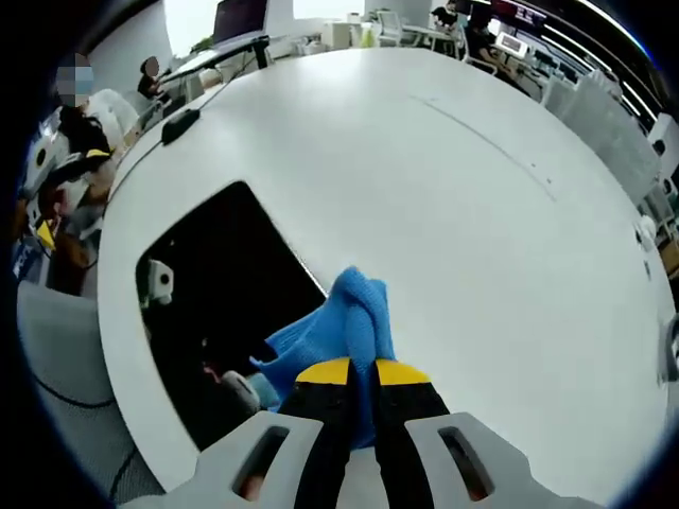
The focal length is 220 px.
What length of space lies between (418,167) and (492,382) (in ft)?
0.68

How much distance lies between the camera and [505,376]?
0.12 meters

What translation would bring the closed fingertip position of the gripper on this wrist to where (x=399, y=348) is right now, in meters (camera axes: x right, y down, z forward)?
(0.019, 0.002, 0.007)

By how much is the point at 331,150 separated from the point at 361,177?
0.181ft

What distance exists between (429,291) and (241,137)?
0.960 feet

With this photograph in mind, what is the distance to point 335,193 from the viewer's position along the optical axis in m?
0.19

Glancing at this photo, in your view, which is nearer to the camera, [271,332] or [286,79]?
[271,332]

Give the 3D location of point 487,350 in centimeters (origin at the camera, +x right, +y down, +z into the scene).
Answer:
(9.7, 6.6, 13.1)

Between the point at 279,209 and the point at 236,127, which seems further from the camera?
the point at 236,127

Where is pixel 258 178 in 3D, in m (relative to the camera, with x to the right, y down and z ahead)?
(-0.095, -0.081, 0.202)

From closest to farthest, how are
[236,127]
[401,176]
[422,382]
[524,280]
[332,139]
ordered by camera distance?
[422,382] < [524,280] < [401,176] < [332,139] < [236,127]

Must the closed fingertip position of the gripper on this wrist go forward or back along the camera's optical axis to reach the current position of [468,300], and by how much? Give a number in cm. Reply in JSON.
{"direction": "forward", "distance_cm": 2.0}

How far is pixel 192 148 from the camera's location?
0.24 m

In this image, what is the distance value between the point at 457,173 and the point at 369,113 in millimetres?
149

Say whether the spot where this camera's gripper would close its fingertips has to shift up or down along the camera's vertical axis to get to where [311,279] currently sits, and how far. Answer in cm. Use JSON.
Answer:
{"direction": "up", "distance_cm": 4.1}

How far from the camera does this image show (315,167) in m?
0.21

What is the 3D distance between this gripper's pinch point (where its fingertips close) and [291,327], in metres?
0.05

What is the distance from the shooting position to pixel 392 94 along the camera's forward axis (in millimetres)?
298

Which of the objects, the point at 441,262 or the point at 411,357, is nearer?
the point at 411,357

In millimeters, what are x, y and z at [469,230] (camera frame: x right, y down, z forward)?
(101, -25, 175)

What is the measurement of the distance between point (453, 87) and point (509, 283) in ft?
1.50

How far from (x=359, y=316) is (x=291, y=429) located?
0.07 meters

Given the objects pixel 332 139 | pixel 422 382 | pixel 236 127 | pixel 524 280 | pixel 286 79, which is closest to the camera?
pixel 422 382

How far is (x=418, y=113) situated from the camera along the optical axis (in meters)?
0.27

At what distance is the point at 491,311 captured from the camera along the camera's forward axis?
5.66 inches

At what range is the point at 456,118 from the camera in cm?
27.1

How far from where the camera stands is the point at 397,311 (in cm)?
14.6
